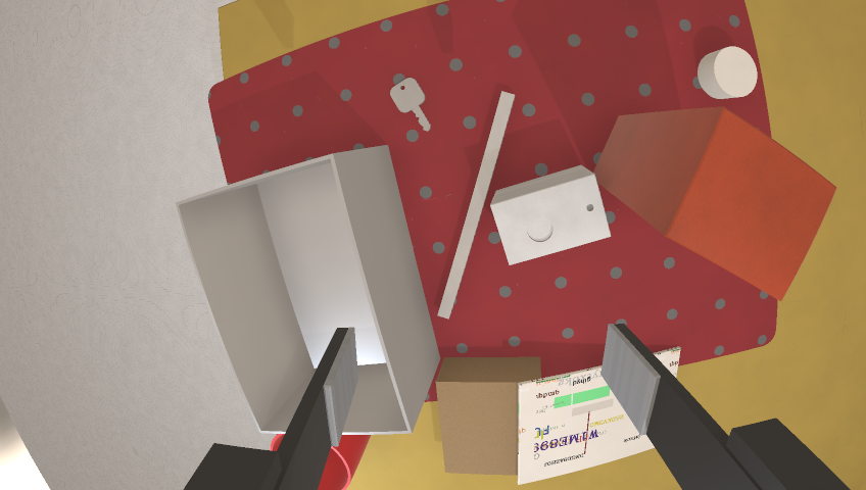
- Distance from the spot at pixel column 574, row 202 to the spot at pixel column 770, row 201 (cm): 15.7
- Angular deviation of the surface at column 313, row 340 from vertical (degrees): 90
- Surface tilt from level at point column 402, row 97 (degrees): 0
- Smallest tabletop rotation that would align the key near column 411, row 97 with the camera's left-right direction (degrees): 59
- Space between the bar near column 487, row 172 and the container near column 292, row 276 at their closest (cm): 1.2
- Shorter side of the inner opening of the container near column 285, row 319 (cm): 14.2
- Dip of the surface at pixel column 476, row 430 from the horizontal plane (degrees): 0
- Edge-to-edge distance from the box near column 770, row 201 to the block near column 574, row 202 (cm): 0.5
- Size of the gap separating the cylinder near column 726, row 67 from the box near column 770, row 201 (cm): 5.7
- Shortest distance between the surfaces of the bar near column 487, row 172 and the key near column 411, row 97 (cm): 5.2
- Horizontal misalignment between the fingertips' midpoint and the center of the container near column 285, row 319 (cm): 16.9
